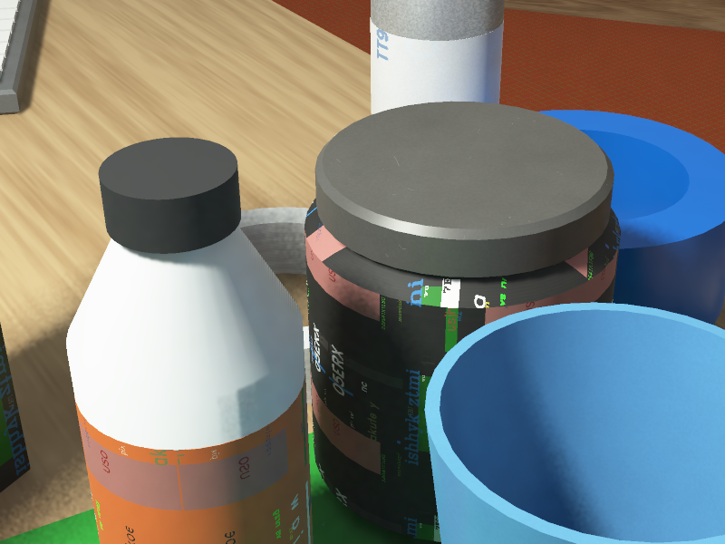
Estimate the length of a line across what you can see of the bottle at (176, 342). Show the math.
Actual span ≈ 5.4 cm
Edges: (67, 348), (302, 337)
Apparent span = √((302 - 67)² + (348 - 337)²) = 235 px
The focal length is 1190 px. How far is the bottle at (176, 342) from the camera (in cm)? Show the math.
Distance = focal length · actual span / apparent span = 1190 · 5.4 / 235 = 27.3 cm
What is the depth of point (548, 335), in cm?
27.4
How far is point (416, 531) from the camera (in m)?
0.346
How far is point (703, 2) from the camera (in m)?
2.780
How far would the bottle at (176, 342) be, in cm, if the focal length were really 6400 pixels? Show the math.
Distance = focal length · actual span / apparent span = 6400 · 5.4 / 235 = 147.1 cm
